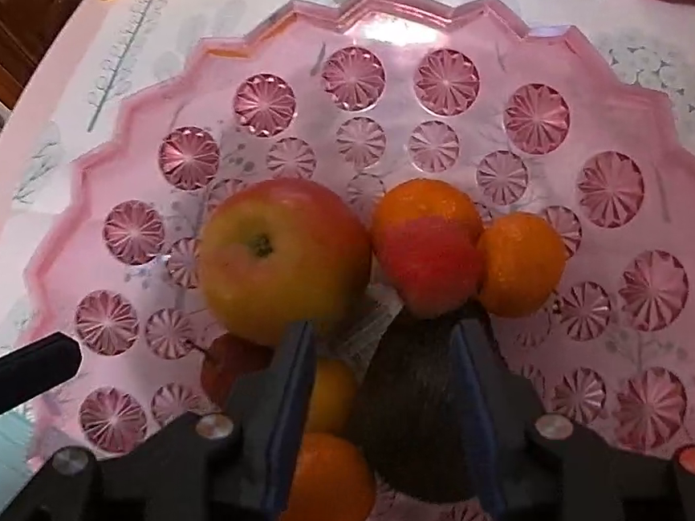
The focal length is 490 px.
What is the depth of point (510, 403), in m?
0.09
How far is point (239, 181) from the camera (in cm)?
22.4
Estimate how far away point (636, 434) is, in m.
0.14
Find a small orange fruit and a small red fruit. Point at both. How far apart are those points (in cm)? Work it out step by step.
Small orange fruit: pixel (417, 198), depth ≈ 18.8 cm
Small red fruit: pixel (430, 260), depth ≈ 14.9 cm
Difference in the image plane ≈ 1.9 cm
Depth difference = 18.8 - 14.9 = 3.9 cm
Total distance = sqrt(difference in the image plane^2 + depth difference^2) = sqrt(1.9^2 + 3.9^2) = 4.3 cm
